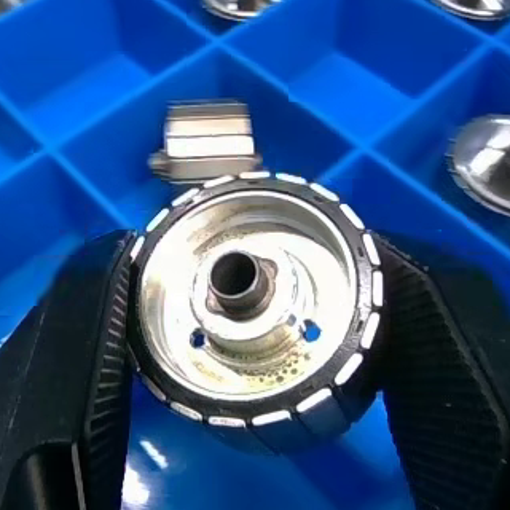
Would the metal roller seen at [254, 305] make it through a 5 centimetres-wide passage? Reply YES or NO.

YES

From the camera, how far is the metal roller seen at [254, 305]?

8.2 centimetres

